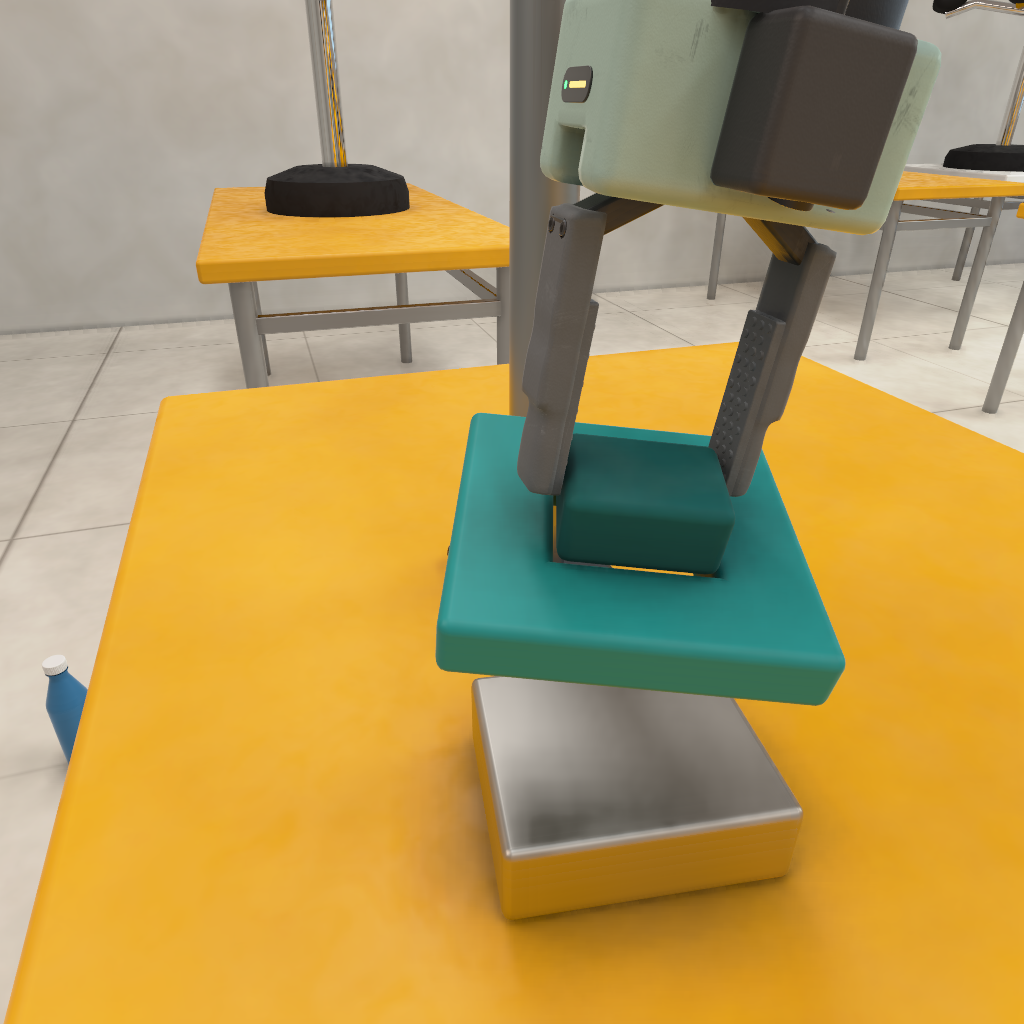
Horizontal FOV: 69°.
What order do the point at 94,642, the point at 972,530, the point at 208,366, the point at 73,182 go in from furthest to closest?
1. the point at 73,182
2. the point at 208,366
3. the point at 94,642
4. the point at 972,530

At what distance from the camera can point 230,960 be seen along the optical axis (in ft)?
0.903

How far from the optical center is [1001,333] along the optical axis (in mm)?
3842

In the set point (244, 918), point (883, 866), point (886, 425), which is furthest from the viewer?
point (886, 425)

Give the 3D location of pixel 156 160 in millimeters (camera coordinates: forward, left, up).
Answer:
(3614, 1734, 1715)

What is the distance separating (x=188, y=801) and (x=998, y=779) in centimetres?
37.8

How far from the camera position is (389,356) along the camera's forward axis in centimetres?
345.0

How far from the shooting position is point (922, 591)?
0.488 m

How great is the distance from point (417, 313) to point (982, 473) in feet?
4.518

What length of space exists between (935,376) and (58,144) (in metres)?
4.128

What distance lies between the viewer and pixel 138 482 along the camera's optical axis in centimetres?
228.5

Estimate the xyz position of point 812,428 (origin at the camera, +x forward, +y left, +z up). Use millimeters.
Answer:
(736, -298, 83)

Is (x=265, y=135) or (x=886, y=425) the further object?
(x=265, y=135)

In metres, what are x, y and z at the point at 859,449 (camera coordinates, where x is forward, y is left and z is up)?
(0.691, -0.324, 0.058)

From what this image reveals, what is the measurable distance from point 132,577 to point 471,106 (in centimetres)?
408.5

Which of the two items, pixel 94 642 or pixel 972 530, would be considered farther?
pixel 94 642

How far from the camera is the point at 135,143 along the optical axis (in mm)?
3557

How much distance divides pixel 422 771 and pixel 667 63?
0.994ft

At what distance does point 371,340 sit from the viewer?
3.686 meters

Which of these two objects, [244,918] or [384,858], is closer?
[244,918]

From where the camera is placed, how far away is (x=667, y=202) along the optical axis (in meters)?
0.183

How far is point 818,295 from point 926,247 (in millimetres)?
6080

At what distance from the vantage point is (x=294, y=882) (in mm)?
303
